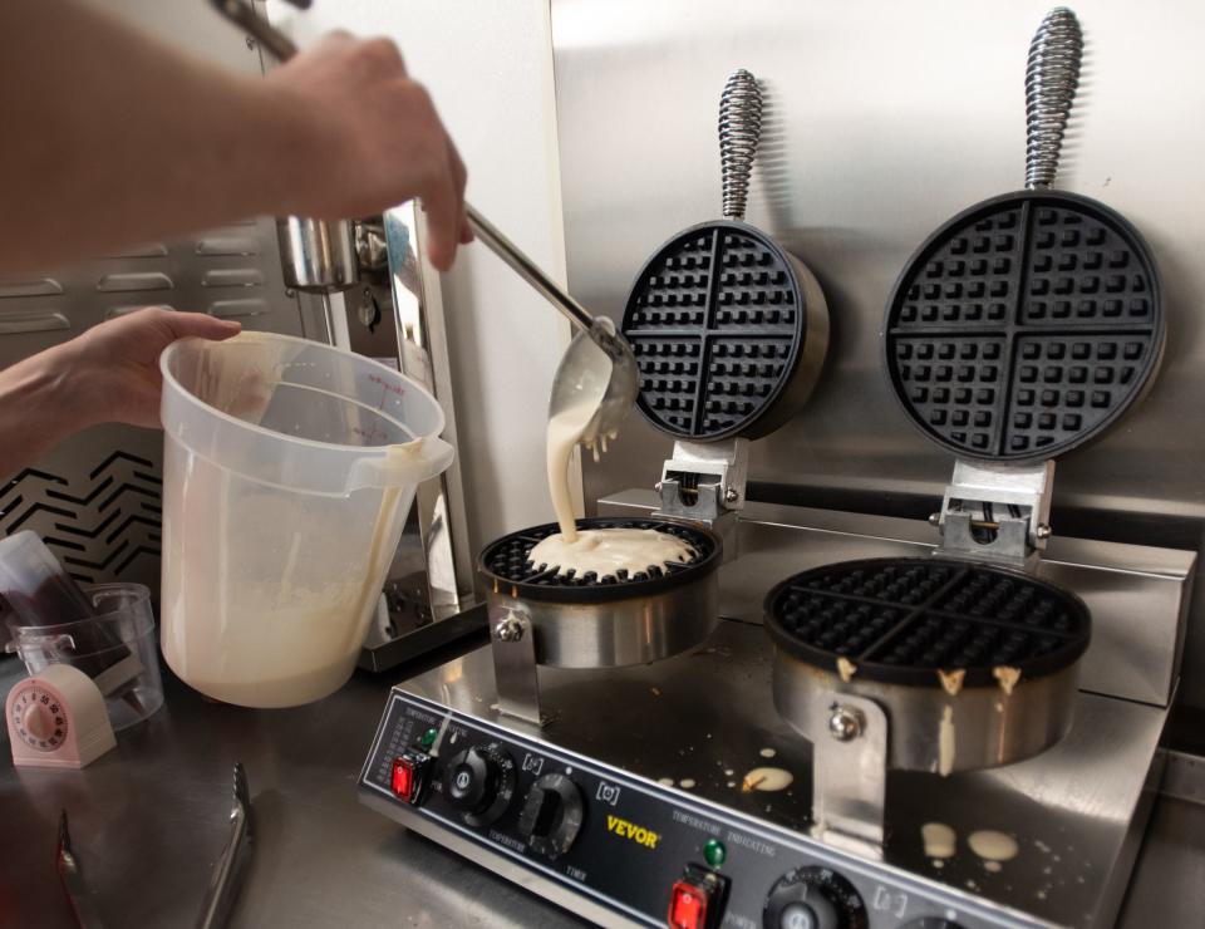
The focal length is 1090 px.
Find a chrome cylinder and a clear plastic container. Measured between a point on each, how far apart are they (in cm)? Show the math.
Chrome cylinder: pixel (934, 716), depth ~ 56.4 cm
Clear plastic container: pixel (283, 509), depth ~ 74.5 cm
Offset across the image ~ 40.4 cm
Depth offset = 74.5 - 56.4 = 18.1 cm
Total distance = sqrt(offset across the image**2 + depth offset**2) = sqrt(40.4**2 + 18.1**2) = 44.3 cm
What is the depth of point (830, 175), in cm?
88.3
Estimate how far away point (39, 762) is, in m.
0.90
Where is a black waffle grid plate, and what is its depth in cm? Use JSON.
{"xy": [926, 619], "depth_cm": 64.5}
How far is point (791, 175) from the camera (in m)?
0.90
